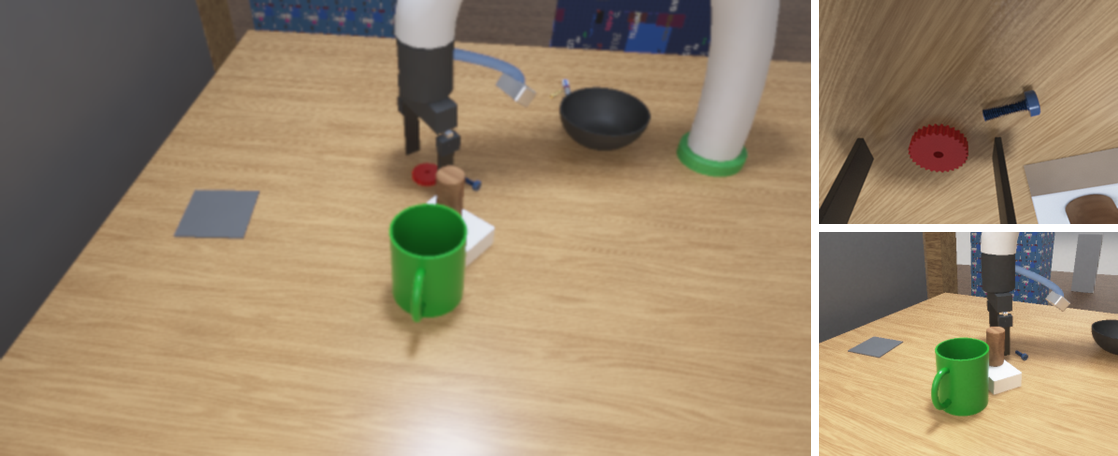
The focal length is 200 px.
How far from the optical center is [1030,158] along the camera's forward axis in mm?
161

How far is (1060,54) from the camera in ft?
0.350

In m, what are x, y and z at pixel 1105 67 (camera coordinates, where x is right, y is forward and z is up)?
(0.075, 0.111, 0.025)

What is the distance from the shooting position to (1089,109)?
0.424 ft

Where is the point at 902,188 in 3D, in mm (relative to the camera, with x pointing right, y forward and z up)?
(-61, 188, -71)

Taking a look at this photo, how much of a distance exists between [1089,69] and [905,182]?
0.552 feet

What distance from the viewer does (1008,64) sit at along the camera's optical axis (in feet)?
0.361

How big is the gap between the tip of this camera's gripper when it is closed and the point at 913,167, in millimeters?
40

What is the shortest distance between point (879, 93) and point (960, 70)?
0.052 m

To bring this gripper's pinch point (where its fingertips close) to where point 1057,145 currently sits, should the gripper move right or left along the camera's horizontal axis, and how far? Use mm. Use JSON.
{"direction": "right", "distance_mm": 93}

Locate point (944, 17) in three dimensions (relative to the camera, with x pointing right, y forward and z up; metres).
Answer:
(-0.011, 0.095, 0.045)

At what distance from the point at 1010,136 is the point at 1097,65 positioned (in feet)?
0.225

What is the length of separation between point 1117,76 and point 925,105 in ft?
0.376

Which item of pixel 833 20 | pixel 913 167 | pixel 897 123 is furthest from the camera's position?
pixel 913 167

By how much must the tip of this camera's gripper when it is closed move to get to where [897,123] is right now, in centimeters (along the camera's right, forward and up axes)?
(-2.3, -0.4, 1.7)

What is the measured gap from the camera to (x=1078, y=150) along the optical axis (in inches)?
6.06

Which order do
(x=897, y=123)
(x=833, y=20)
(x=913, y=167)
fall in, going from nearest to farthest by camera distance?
(x=833, y=20)
(x=897, y=123)
(x=913, y=167)

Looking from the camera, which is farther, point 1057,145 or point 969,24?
point 1057,145

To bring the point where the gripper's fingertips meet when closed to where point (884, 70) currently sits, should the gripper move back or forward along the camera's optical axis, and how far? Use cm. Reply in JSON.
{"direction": "back", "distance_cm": 2.9}

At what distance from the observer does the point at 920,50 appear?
105 mm

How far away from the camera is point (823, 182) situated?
0.182m

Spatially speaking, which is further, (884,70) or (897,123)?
(897,123)

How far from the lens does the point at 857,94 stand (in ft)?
0.403

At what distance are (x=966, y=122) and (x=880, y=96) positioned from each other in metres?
0.057

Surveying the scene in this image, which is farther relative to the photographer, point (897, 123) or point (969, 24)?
point (897, 123)

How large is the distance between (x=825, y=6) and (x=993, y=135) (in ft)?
0.388

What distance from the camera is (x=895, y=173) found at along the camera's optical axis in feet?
0.567
